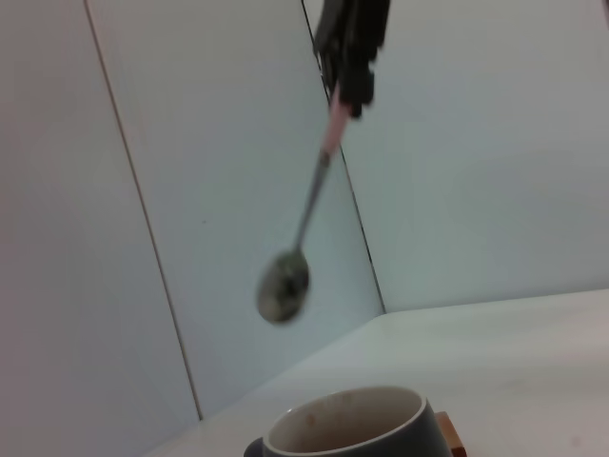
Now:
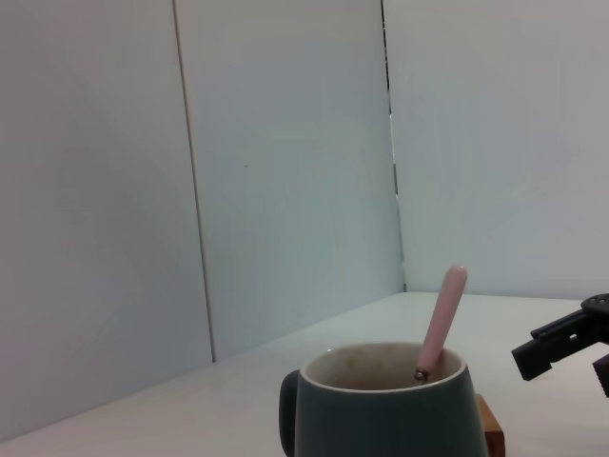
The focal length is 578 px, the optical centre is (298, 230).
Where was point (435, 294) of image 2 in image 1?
[414, 312]
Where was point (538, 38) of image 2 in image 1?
[460, 56]
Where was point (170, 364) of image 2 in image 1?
[155, 431]
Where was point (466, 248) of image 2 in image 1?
[433, 262]
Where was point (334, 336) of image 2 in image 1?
[316, 373]
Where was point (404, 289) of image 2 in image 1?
[384, 311]
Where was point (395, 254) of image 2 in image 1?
[368, 280]
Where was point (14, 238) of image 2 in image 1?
out of view
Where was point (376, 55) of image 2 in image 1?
[315, 94]
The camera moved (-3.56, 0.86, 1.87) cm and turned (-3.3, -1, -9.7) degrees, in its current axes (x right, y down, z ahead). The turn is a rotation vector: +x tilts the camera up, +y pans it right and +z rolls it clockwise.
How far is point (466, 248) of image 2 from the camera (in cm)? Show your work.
Same point in image 1: (433, 262)
Lens distortion: small
Corrected for the turn = (433, 262) rotated by (3.3, 1, 9.7) degrees = (439, 252)
Parallax in x = 439 - 466 = -27 px
Pixels from centre = 439 - 298 = 141 px
Depth = (focal length * move right - pixels from centre * move ahead) / parallax = (578 * (-3.56) - 141 * 1.87) / (-27) = (-2057.68 - 263.67) / (-27) = -2321.35 / (-27) = 86.0 cm
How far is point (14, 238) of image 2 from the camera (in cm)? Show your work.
Same point in image 1: out of view, so can't triangulate
Estimated depth: about 48.4 cm
